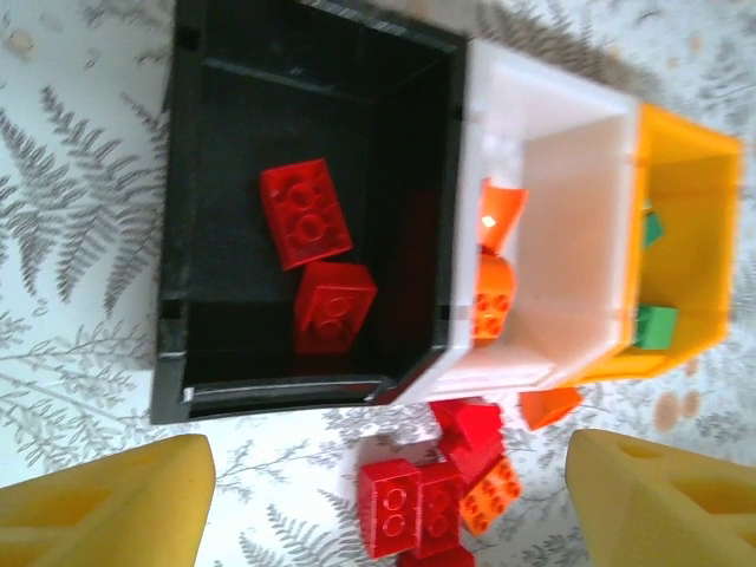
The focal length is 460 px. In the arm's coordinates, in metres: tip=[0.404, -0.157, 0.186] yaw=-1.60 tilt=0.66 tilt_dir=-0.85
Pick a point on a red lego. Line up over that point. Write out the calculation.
Red lego: at (300, 203)
Where the gripper would land: (232, 347)
Error right in the picture ~ 0.030 m
Error up in the picture ~ 0.072 m
Picture right, in the arm's axes = (cos(yaw), sin(yaw)) = (cos(-1.60), sin(-1.60)) = (-0.029, -1.000)
Picture up, in the arm's axes = (-sin(yaw), cos(yaw)) = (1.000, -0.029)
Move = error right * picture right + error up * picture up = 0.030 * (-0.029, -1.000) + 0.072 * (1.000, -0.029) = (0.071, -0.032) m
Goal = tip + move = (0.404, -0.157) + (0.071, -0.032) = (0.475, -0.189) m
Distance to move = sqrt(0.071**2 + (-0.032)**2) = 0.078 m
Lined up to begin with (within 0.02 m)? 0.078 >= 0.02, so no
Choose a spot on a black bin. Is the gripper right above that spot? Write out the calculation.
Black bin: at (345, 83)
Where the gripper would land: (232, 347)
Error right in the picture ~ 0.056 m
Error up in the picture ~ 0.137 m
Picture right, in the arm's axes = (cos(yaw), sin(yaw)) = (cos(-1.60), sin(-1.60)) = (-0.029, -1.000)
Picture up, in the arm's axes = (-sin(yaw), cos(yaw)) = (1.000, -0.029)
Move = error right * picture right + error up * picture up = 0.056 * (-0.029, -1.000) + 0.137 * (1.000, -0.029) = (0.135, -0.060) m
Goal = tip + move = (0.404, -0.157) + (0.135, -0.060) = (0.539, -0.217) m
Distance to move = sqrt(0.135**2 + (-0.060)**2) = 0.148 m
Lined up (within 0.02 m)? 0.148 >= 0.02, so no
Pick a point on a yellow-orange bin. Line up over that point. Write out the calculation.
Yellow-orange bin: at (689, 164)
Where the gripper would land: (232, 347)
Error right in the picture ~ 0.310 m
Error up in the picture ~ 0.112 m
Picture right, in the arm's axes = (cos(yaw), sin(yaw)) = (cos(-1.60), sin(-1.60)) = (-0.029, -1.000)
Picture up, in the arm's axes = (-sin(yaw), cos(yaw)) = (1.000, -0.029)
Move = error right * picture right + error up * picture up = 0.310 * (-0.029, -1.000) + 0.112 * (1.000, -0.029) = (0.103, -0.313) m
Goal = tip + move = (0.404, -0.157) + (0.103, -0.313) = (0.507, -0.470) m
Distance to move = sqrt(0.103**2 + (-0.313)**2) = 0.330 m
Lined up to begin with (within 0.02 m)? 0.330 >= 0.02, so no
